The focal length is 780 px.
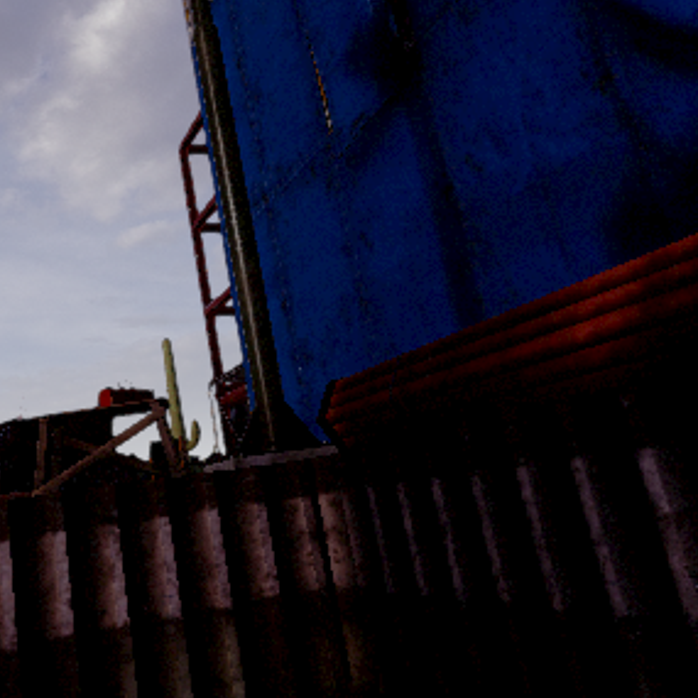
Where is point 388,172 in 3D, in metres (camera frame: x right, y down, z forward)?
(0.76, -3.93, 17.50)

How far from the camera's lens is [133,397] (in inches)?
364

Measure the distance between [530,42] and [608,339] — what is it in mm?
9960

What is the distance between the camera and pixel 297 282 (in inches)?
859

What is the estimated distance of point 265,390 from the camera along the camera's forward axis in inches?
358

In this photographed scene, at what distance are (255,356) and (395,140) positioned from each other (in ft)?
30.9

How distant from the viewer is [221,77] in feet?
32.1

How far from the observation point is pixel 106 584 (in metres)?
7.16

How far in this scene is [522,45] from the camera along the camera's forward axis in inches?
539

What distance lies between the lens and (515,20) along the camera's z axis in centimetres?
1377

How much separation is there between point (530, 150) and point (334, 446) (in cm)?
733

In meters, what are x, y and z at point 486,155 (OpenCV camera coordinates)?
(2.37, -3.57, 14.79)

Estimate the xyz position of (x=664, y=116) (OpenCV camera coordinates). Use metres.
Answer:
(4.13, -3.22, 11.50)

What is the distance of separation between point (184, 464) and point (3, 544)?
67.3 feet

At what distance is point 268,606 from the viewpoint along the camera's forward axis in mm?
7835

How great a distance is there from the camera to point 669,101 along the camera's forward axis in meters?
11.5
